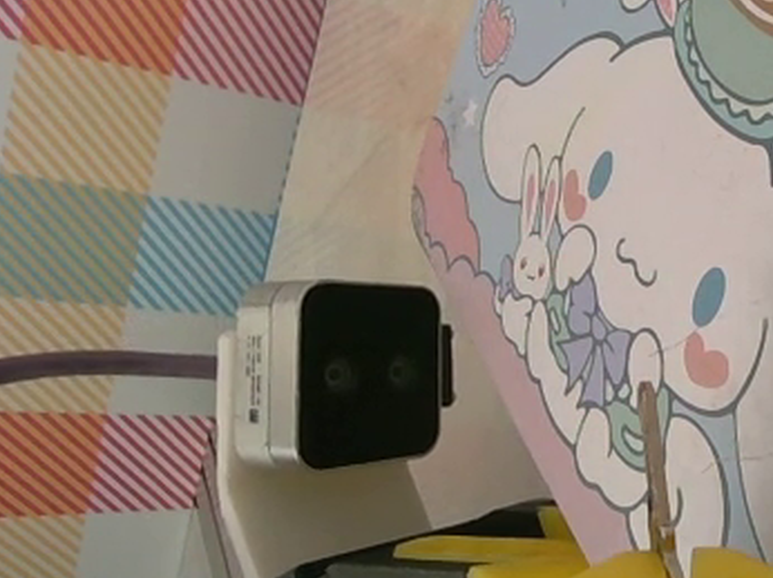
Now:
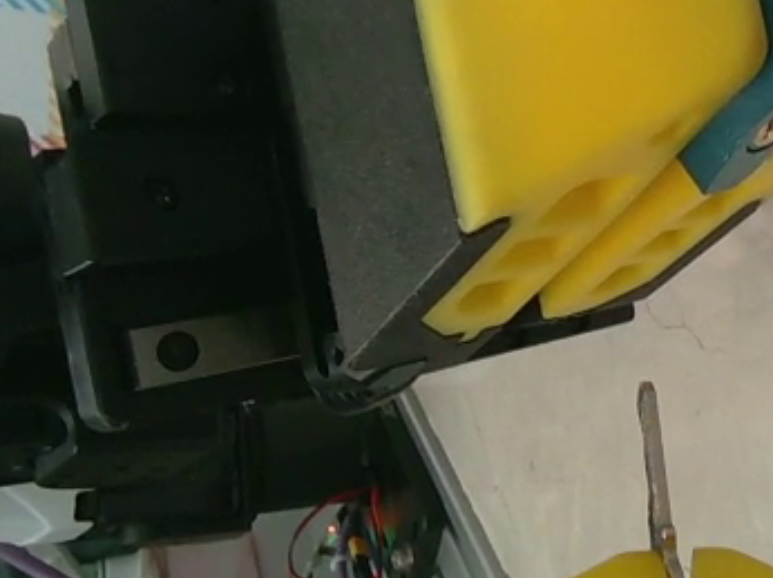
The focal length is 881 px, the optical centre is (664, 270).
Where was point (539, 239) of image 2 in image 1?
out of view
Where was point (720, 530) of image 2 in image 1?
out of view
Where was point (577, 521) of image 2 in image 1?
out of view
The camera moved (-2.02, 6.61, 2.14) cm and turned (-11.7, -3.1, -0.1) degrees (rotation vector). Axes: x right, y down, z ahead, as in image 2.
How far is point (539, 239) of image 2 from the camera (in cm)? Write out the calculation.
Match in image 1: out of view, so can't triangulate
Depth by eye ≈ 11.4 cm
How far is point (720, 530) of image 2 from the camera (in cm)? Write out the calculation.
Match in image 1: out of view, so can't triangulate
Depth by eye ≈ 24.7 cm
